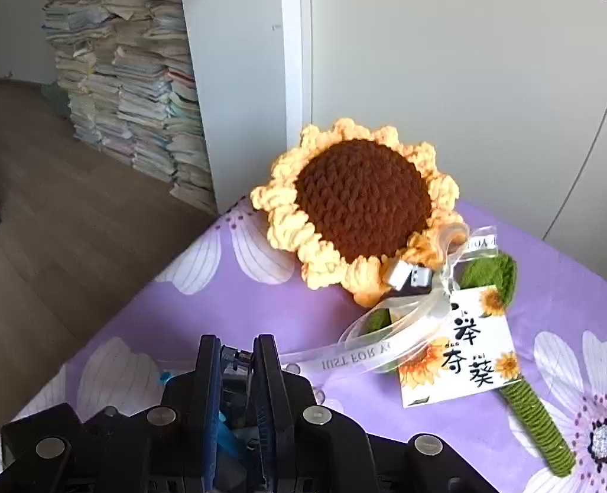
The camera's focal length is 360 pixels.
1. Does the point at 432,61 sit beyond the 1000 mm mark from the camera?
no
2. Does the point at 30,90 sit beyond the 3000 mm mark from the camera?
no
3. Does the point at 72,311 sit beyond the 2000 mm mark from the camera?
no
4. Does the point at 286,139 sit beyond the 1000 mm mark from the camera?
no
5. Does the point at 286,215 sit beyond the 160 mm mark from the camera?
yes
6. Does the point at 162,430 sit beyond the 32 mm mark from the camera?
yes
